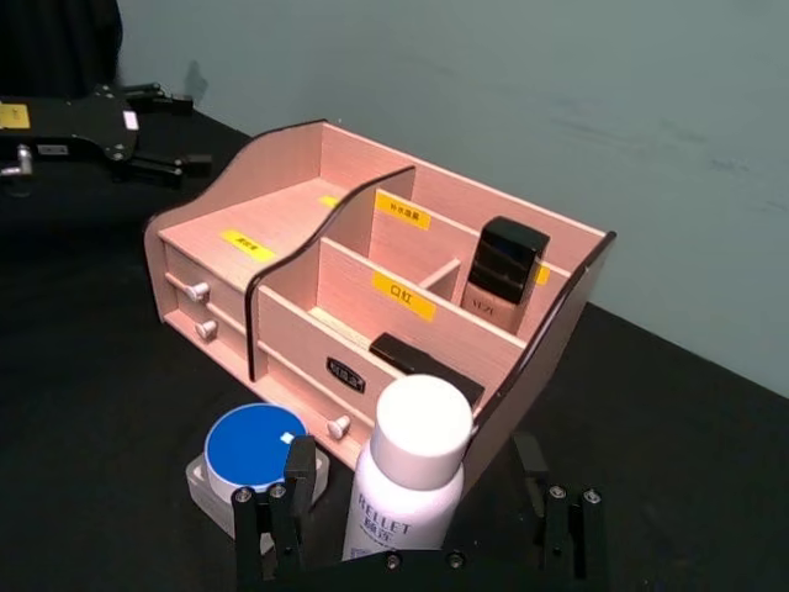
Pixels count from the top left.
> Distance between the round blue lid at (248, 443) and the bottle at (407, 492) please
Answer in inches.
I get 4.4 inches.
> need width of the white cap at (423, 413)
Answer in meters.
Best guess: 0.033 meters.
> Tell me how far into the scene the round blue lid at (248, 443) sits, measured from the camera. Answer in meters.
Around 0.257 meters.
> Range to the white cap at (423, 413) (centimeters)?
About 17.5 centimeters from the camera.
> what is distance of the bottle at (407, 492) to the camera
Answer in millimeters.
It's about 180 millimeters away.
